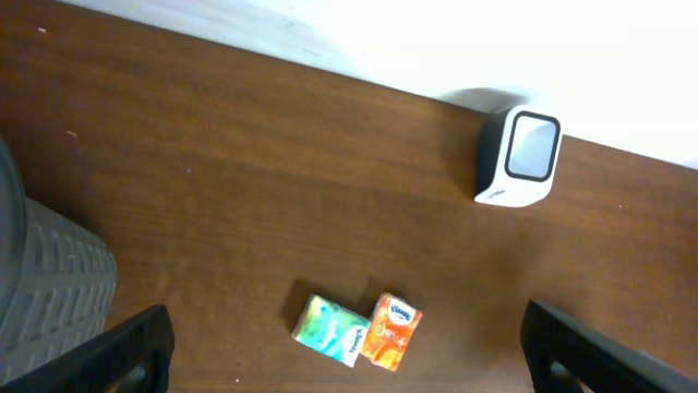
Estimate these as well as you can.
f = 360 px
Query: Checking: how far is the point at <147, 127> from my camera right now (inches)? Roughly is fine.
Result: I'd estimate 16 inches.
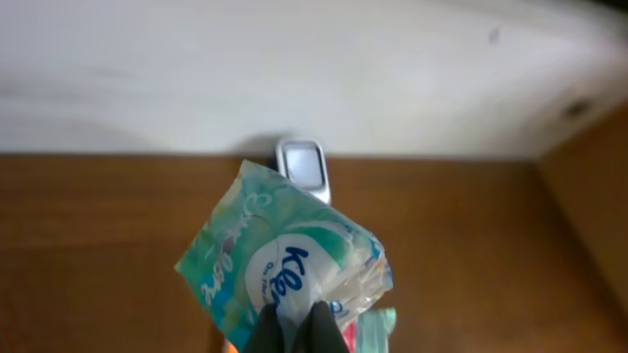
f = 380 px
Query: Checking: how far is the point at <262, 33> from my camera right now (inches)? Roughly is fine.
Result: I'd estimate 19 inches.
